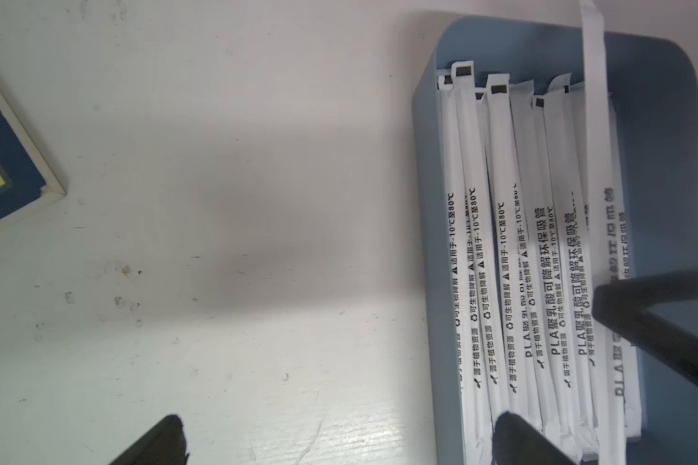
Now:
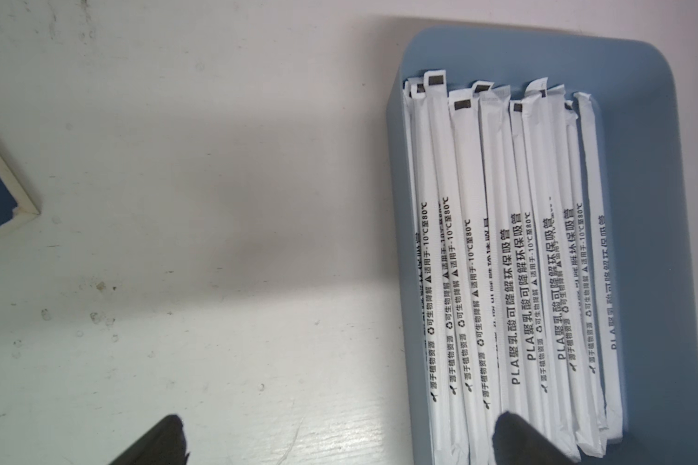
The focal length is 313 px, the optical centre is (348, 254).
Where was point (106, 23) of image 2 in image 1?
[137, 5]
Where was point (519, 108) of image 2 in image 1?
[541, 103]
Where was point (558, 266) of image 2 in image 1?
[579, 261]
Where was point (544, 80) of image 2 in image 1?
[567, 75]
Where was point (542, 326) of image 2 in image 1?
[565, 321]
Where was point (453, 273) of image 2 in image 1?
[479, 265]
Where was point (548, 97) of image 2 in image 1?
[571, 93]
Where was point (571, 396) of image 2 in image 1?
[592, 392]
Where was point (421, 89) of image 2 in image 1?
[448, 81]
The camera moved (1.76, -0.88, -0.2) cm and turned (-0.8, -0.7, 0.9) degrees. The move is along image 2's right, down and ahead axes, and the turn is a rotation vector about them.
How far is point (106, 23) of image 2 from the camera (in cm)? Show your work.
Match in image 1: (137, 5)
Lens distortion: small, but non-square pixels can throw off triangulation
Estimated depth: about 16.8 cm
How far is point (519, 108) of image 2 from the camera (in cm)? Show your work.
Match in image 1: (541, 103)
Lens distortion: small, but non-square pixels can throw off triangulation
Estimated depth: about 21.4 cm
